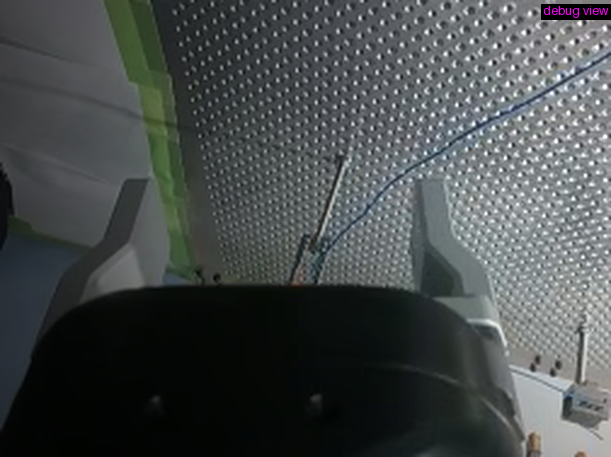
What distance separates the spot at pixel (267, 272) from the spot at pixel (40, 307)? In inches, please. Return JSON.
{"value_in": 20.4}
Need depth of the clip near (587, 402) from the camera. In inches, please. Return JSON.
{"value_in": 34.5}
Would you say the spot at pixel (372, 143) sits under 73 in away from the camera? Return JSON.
{"value": true}
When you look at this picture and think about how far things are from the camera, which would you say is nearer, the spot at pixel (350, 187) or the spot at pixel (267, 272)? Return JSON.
{"value": "spot at pixel (350, 187)"}
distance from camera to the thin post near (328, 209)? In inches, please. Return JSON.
{"value_in": 30.8}
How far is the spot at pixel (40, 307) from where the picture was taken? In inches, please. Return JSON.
{"value_in": 53.9}
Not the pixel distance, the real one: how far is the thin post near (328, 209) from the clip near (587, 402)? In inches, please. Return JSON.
{"value_in": 15.8}
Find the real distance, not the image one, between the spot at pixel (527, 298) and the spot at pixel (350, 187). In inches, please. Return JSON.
{"value_in": 11.2}
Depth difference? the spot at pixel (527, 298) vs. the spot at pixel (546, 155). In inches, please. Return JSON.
{"value_in": 8.8}
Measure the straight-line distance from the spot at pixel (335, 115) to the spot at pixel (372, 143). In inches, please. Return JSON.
{"value_in": 2.1}
